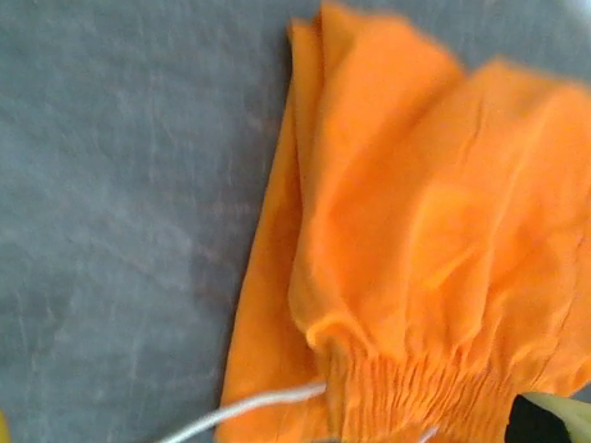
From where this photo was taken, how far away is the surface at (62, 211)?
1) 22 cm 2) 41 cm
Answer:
1
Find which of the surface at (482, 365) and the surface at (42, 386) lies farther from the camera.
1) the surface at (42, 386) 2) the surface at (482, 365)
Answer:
2
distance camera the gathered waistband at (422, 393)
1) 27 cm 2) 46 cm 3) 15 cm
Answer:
1
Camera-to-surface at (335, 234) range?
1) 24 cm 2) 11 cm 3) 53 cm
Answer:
1
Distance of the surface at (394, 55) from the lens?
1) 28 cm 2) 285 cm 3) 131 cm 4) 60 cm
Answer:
1
